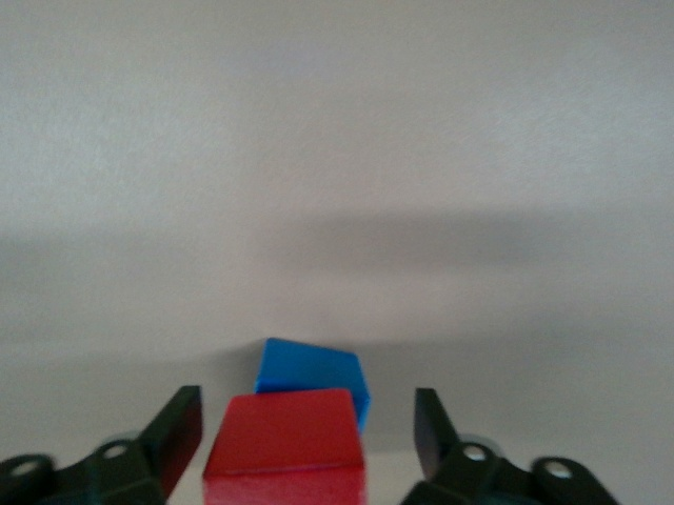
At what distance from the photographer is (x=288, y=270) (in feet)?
0.686

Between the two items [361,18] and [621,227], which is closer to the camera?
[361,18]

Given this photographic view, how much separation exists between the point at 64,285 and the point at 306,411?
0.141 m

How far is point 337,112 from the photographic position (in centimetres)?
19.9

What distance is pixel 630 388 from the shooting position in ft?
0.769

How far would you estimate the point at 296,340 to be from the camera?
0.215 meters

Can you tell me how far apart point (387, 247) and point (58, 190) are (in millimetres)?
163

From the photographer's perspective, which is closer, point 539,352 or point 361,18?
point 361,18

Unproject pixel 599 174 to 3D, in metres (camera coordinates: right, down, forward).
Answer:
(0.137, -0.042, 0.213)

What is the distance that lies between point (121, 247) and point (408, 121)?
0.156 m

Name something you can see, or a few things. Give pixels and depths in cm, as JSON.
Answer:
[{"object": "blue cube", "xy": [314, 374], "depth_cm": 18.8}]

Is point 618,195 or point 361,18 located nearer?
point 361,18

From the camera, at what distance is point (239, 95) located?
194 mm

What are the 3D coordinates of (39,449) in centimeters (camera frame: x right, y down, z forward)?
(-16.0, 10.4, 21.5)

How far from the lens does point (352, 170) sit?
20.4cm

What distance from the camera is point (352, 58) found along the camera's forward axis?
0.195m

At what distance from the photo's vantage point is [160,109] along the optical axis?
0.193 m

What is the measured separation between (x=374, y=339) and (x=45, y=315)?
168 mm
